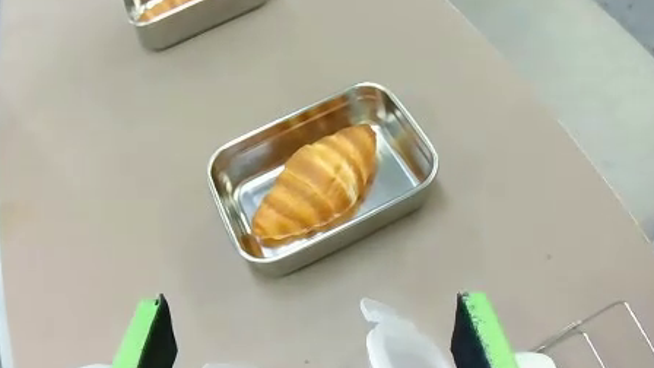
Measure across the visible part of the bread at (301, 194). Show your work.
True span ≈ 12.1 cm
Edge pixels: (254, 216), (375, 161)
Span in the image = √((375 - 254)² + (216 - 161)²) = 133 px
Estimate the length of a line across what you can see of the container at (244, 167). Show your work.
True span ≈ 12.9 cm
Edge pixels: (295, 113), (354, 240)
Span in the image = √((354 - 295)² + (240 - 113)²) = 140 px
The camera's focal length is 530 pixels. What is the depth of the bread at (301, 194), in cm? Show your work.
Depth = focal length × true span / span in the image = 530 × 12.1 / 133 = 48.2 cm
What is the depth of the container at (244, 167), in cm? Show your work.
Depth = focal length × true span / span in the image = 530 × 12.9 / 140 = 48.8 cm
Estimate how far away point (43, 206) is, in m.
0.558
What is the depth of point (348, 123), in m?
0.509
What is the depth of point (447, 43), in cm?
56.2
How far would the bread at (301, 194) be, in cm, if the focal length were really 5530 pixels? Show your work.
Depth = focal length × true span / span in the image = 5530 × 12.1 / 133 = 503.1 cm
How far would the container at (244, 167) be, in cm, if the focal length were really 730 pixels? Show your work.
Depth = focal length × true span / span in the image = 730 × 12.9 / 140 = 67.3 cm
